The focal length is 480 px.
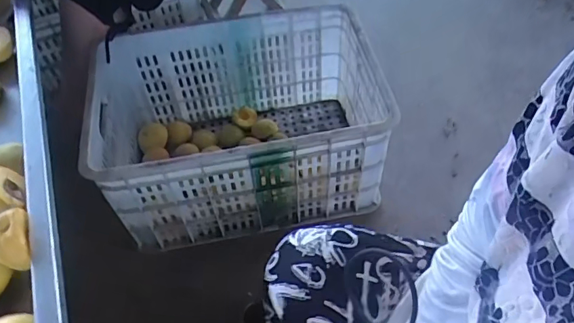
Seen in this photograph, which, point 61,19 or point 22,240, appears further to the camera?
point 61,19

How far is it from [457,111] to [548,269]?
37.66 inches

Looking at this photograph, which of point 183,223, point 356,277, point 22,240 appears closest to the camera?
point 356,277

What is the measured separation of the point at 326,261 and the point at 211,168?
16.30 inches

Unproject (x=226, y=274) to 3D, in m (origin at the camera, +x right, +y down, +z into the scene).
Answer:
(-0.117, 0.221, 0.942)

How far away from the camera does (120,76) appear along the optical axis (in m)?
1.107

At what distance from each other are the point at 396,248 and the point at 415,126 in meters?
0.678

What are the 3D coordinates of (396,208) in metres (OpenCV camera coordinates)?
(0.232, 0.099, 1.012)

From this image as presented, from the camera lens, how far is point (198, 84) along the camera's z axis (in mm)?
1171

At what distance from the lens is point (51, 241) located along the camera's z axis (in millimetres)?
489

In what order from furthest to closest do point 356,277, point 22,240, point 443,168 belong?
point 443,168 → point 22,240 → point 356,277

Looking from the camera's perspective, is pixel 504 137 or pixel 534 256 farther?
pixel 504 137

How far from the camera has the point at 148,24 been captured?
1309 mm

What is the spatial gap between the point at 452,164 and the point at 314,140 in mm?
429

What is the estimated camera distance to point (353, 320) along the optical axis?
431 mm

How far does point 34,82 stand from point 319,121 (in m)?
0.669

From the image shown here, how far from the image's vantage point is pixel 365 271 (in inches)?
17.32

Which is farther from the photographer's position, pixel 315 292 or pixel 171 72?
pixel 171 72

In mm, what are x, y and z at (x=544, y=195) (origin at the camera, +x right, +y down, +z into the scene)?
(141, 19, 258)

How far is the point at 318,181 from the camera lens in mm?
894

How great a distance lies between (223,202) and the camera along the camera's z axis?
0.903 metres

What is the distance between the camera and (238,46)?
116.8 centimetres

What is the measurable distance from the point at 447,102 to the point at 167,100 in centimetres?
69.2
